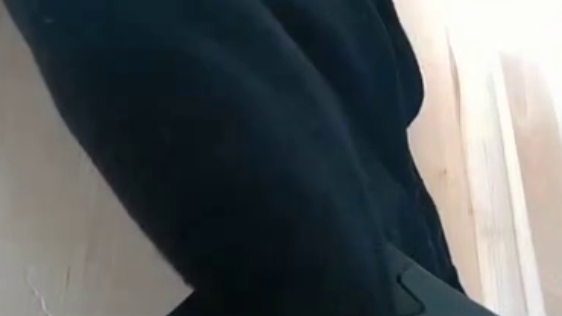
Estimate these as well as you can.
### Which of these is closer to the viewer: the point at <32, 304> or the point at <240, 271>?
The point at <240, 271>.

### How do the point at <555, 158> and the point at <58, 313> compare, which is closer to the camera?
The point at <58, 313>.

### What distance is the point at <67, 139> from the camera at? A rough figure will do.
17 cm.

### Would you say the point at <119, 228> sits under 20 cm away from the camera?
Yep.

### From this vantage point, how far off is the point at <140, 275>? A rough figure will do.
17 cm.

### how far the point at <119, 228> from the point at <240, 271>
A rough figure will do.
11 cm.

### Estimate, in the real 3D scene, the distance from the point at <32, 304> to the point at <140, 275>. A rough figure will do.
3 cm.

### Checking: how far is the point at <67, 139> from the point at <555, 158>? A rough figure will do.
29 cm.

